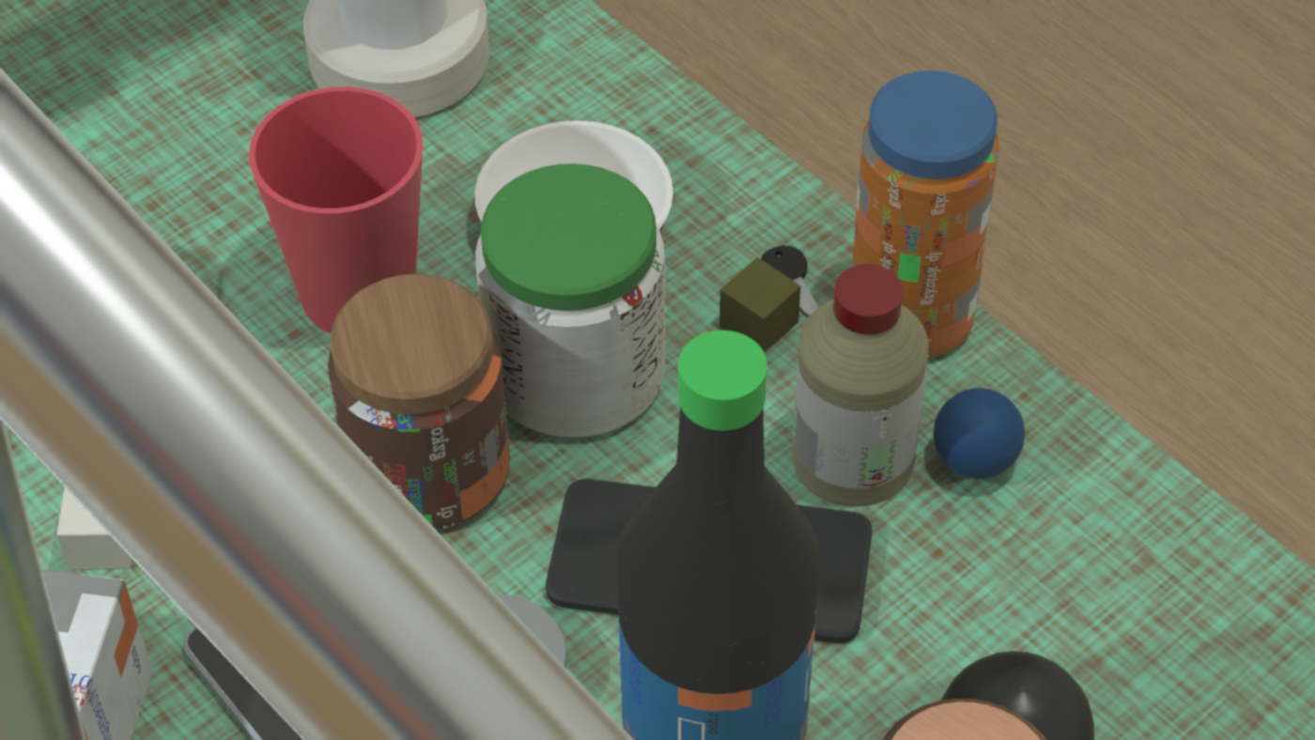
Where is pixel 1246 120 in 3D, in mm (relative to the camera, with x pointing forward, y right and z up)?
(2544, 596, 252)

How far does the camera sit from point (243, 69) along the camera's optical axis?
4.474ft

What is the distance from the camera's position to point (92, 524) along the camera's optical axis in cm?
114.3

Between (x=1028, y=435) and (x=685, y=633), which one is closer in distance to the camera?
(x=685, y=633)

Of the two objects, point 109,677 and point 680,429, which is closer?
point 680,429

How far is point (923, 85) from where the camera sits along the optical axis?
3.772ft

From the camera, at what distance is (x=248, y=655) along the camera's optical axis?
551mm

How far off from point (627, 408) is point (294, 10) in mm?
346

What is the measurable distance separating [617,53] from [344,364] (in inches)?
13.24

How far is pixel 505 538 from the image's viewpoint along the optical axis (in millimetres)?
1172

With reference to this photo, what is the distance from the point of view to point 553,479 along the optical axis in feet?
3.913

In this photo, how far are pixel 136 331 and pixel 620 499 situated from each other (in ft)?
2.104

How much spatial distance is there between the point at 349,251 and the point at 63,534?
0.609 ft

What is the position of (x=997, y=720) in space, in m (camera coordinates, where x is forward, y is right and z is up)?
(0.983, 0.133, -0.137)

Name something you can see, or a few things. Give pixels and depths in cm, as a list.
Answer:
- bottle (859,391): 111.4 cm
- key (793,270): 126.7 cm

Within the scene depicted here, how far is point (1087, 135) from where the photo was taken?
253.2 cm

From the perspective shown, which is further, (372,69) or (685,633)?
(372,69)

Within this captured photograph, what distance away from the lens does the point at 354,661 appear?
542mm
